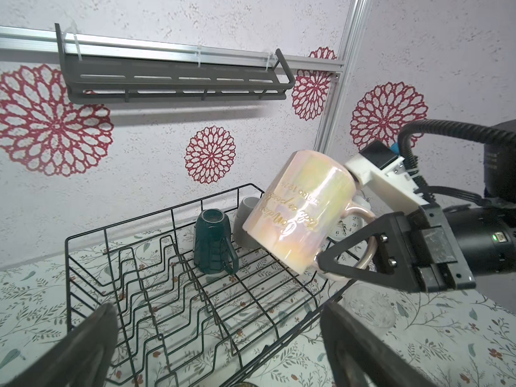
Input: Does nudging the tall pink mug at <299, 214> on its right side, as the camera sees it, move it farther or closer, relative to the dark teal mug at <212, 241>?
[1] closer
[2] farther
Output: 1
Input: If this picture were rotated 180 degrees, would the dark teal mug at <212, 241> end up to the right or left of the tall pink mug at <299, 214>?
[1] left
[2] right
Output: 2
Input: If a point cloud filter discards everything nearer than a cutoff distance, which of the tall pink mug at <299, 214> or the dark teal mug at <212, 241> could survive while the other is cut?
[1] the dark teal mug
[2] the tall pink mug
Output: 1
